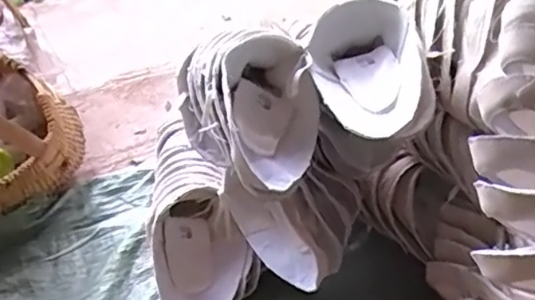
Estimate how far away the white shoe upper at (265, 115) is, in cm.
72.3
